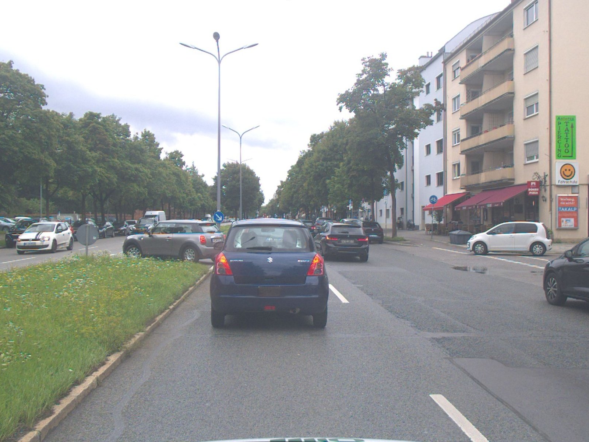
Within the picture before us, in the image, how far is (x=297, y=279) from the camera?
8.08 meters

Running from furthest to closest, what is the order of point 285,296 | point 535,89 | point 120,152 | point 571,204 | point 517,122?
point 120,152
point 517,122
point 535,89
point 571,204
point 285,296

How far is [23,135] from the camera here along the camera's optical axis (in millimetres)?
39477

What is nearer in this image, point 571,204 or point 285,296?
point 285,296

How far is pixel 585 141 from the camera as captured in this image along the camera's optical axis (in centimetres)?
3454

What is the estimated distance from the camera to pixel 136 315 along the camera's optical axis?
25.3 feet

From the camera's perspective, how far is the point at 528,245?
2612cm

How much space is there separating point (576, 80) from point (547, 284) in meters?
26.8

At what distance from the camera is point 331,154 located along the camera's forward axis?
6549 centimetres

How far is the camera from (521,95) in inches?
1519

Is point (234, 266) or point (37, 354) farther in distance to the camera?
point (234, 266)

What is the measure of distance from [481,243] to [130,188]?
42583 millimetres

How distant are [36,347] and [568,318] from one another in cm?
815

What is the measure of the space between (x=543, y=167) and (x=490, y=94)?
8.79 metres

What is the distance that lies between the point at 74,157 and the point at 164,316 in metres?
39.9

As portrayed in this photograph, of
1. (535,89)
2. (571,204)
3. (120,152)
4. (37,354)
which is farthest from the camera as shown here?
(120,152)

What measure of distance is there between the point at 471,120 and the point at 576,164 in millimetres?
15148

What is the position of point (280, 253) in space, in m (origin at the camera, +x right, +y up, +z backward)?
(-0.19, -0.42, -8.08)

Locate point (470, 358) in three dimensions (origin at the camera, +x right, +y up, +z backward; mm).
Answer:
(1960, -1463, -6668)

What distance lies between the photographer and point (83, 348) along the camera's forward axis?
222 inches

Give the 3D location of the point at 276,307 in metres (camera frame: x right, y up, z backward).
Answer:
(-0.25, -1.12, -8.07)

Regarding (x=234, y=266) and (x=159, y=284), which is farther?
(x=159, y=284)

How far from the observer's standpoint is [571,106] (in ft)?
113
